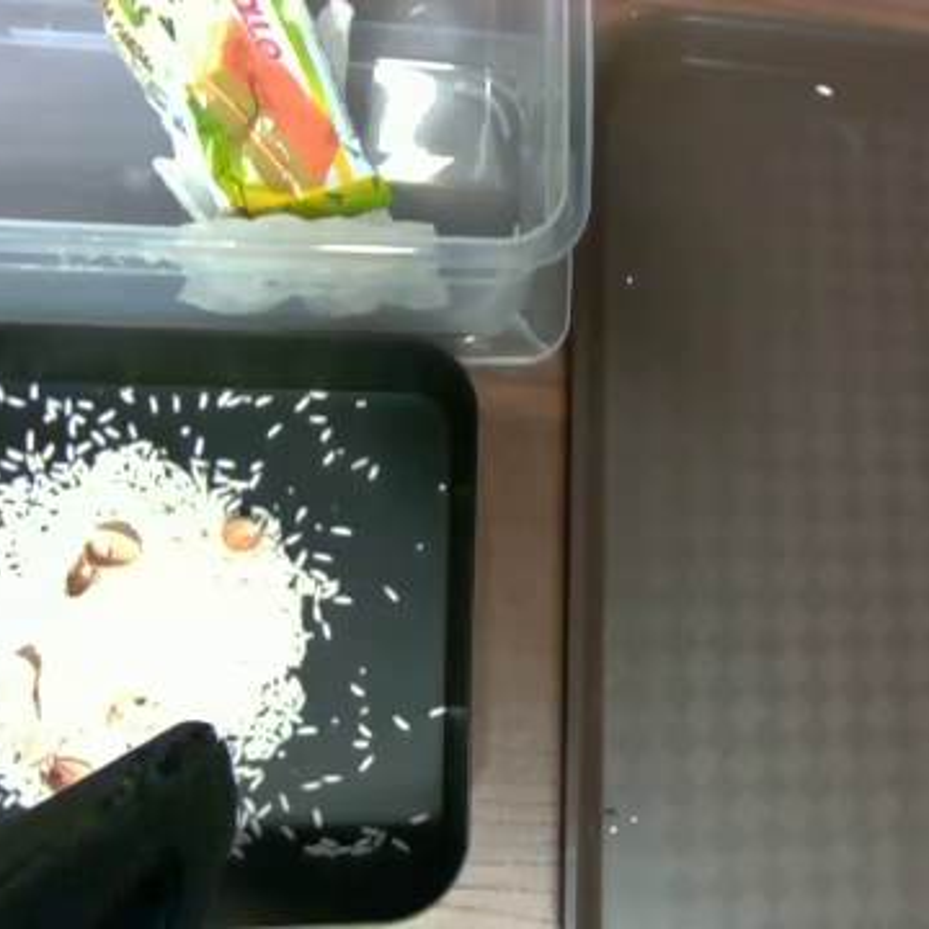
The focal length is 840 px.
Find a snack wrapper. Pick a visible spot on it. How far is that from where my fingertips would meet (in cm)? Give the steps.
Where the fingertips would meet: at (576, 762), depth ≈ 9.5 cm
Snack wrapper: at (225, 55), depth ≈ 25.1 cm
Forward = object depth - fingertip depth = 25.1 - 9.5 = 15.6 cm
Right of the fingertips ≈ -10.7 cm
Down from the fingertips ≈ -15.7 cm
Straight-line distance = √(forward² + right² + down²) = √(15.6² + (-10.7)² + (-15.7)²) = 24.6 cm
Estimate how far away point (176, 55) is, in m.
0.25
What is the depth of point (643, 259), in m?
0.34
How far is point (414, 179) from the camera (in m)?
0.33
